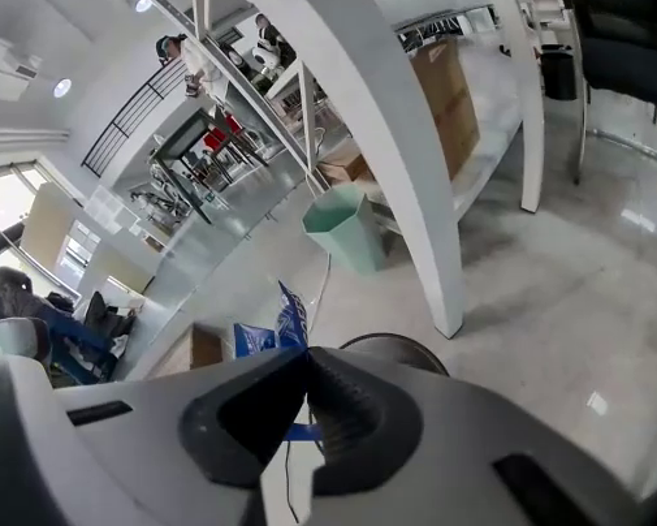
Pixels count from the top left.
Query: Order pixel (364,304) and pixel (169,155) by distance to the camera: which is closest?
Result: pixel (364,304)
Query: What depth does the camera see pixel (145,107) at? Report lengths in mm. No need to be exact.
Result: around 2913 mm
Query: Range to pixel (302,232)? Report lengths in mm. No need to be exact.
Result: around 942 mm
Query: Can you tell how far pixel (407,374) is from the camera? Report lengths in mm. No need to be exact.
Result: around 75 mm
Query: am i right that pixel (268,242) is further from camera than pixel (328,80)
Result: yes
